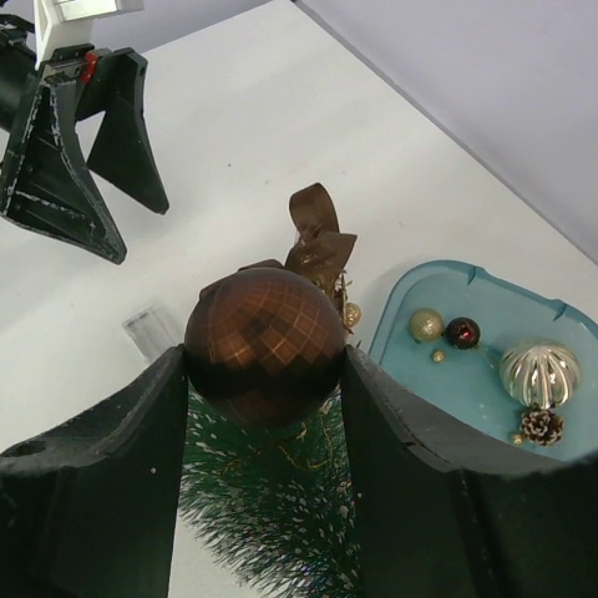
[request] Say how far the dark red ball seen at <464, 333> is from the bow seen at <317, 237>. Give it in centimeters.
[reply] The distance is about 34.1 centimeters.
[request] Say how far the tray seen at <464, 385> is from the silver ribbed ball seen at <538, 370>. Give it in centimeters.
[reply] The distance is about 8.1 centimeters.
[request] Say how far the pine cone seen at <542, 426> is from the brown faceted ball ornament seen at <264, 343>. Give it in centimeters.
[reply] The distance is about 47.5 centimeters.
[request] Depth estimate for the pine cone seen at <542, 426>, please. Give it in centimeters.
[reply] Its depth is about 49.6 centimeters.
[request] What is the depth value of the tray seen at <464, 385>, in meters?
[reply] I'd say 0.542 meters.
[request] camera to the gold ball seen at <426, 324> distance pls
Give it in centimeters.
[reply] Depth: 53.6 centimeters.
